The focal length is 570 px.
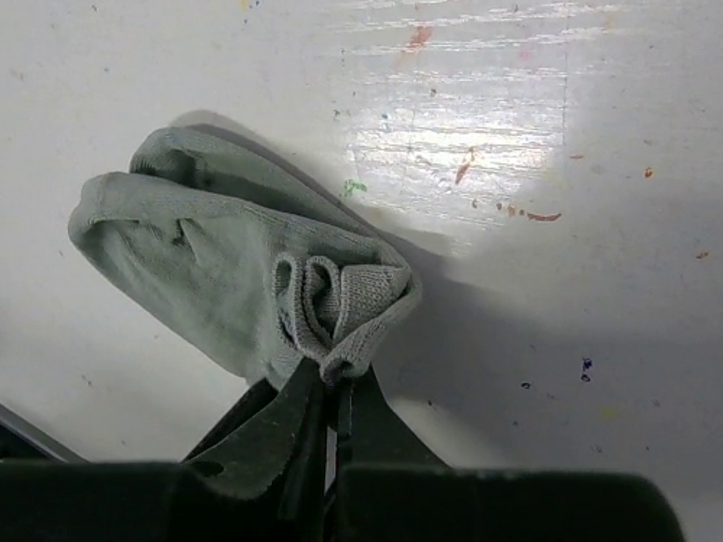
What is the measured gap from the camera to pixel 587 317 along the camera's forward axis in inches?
4.70

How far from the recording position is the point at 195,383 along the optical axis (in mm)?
231

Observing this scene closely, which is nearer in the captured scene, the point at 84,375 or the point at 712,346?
the point at 712,346

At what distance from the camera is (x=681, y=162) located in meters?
0.097

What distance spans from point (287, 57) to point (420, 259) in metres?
0.057

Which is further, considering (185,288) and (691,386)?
(185,288)

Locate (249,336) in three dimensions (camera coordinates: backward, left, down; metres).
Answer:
(-0.173, 0.034, 0.020)

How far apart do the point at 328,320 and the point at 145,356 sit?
0.143m

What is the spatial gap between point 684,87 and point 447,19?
4.4 centimetres

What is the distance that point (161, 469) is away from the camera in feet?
0.110

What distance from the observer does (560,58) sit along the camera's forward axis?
0.101m

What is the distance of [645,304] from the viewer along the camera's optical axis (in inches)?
4.38

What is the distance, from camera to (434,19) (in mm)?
111

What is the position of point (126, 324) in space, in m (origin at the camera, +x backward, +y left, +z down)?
(-0.243, 0.101, 0.023)

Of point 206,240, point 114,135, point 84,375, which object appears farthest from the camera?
point 84,375

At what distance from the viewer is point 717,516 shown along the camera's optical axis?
0.399 ft

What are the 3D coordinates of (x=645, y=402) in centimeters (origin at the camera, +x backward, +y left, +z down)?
(-12.0, -6.1, 2.8)

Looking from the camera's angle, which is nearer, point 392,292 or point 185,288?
point 392,292

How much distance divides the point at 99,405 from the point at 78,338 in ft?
0.154

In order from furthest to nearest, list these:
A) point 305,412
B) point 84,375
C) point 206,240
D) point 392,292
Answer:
point 84,375
point 206,240
point 392,292
point 305,412

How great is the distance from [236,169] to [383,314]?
0.191ft

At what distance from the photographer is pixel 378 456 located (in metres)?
0.079

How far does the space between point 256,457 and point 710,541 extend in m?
0.111
